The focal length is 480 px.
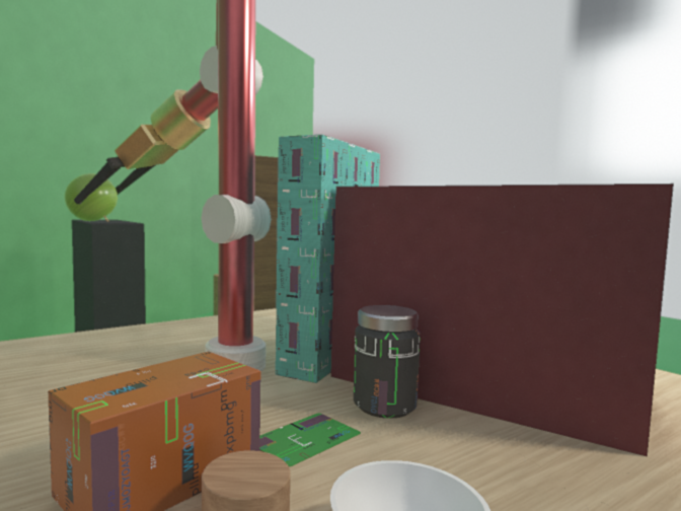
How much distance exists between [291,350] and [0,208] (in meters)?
2.382

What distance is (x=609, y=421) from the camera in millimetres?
422

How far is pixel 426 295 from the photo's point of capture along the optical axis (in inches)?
19.47

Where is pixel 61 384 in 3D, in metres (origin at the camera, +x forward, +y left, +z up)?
(0.496, 0.302, -0.140)

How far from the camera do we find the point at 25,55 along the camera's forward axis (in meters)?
2.321

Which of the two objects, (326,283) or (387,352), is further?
(326,283)

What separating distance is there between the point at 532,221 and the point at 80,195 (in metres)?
0.585

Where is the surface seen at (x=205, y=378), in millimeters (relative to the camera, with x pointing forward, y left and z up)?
(333, 96, -87)

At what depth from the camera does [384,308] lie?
481 millimetres

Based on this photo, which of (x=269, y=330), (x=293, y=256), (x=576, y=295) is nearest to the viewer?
(x=576, y=295)

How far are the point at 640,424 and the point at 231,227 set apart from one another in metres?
0.413

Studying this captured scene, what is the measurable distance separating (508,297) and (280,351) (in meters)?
0.254

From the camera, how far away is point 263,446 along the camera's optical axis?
0.389 meters

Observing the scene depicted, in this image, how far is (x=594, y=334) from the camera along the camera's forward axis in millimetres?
423

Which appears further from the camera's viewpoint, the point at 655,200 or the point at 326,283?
the point at 326,283

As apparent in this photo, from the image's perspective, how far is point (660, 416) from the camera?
49.5 centimetres

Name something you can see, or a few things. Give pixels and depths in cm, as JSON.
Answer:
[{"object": "jar", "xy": [386, 361], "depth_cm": 44.5}, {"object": "box", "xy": [149, 432], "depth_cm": 28.7}, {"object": "card", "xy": [305, 438], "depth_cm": 40.6}]

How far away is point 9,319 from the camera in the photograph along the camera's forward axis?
2326 millimetres
